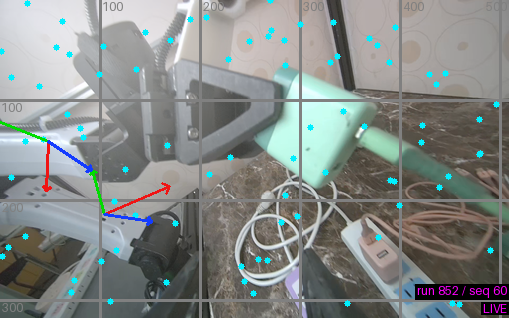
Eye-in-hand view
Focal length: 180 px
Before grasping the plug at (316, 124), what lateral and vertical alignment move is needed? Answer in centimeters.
right: 2.8, up: 6.5
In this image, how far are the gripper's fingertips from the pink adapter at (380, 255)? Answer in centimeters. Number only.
19.7
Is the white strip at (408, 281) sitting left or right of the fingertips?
right
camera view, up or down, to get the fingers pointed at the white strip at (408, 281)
down
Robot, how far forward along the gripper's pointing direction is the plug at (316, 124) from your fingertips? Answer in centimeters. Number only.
1.1
